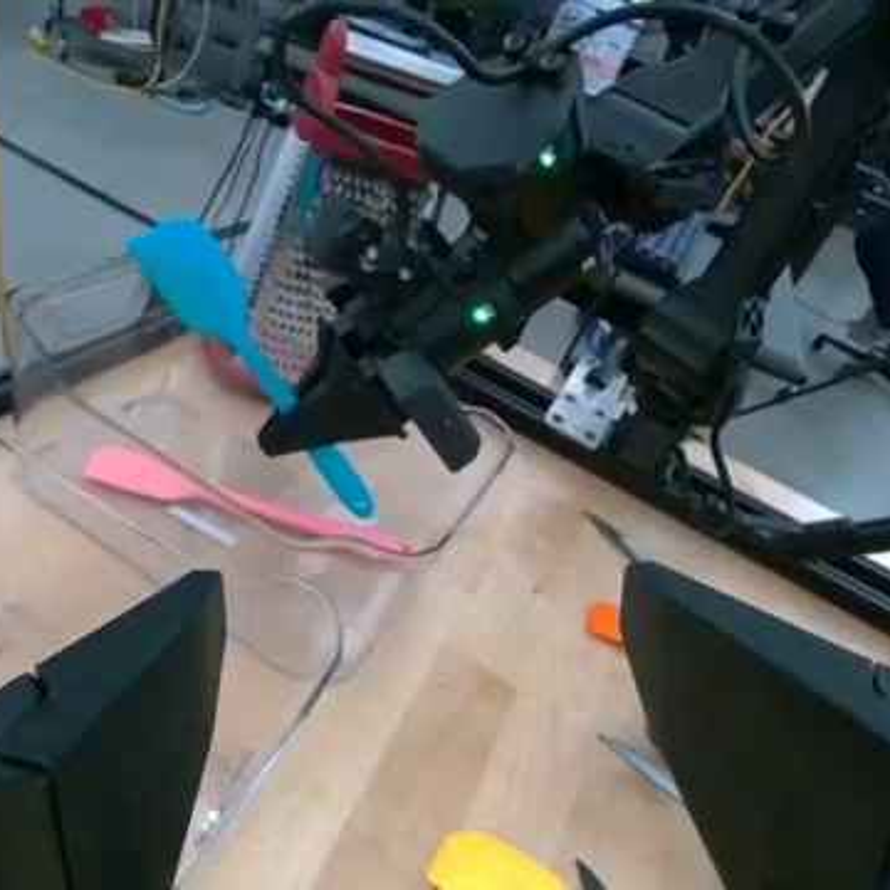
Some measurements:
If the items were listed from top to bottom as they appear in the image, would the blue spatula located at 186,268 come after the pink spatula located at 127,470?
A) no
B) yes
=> A)
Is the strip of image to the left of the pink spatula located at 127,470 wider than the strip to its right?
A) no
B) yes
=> A)
